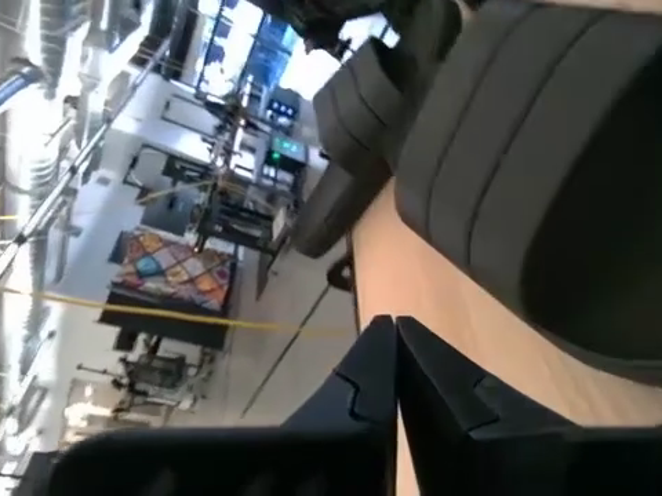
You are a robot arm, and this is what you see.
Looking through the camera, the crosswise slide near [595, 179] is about 126 millimeters away.
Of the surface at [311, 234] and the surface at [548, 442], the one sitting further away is the surface at [311, 234].
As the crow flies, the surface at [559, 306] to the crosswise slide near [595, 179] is 43 millimeters.
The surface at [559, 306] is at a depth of 143 millimeters.
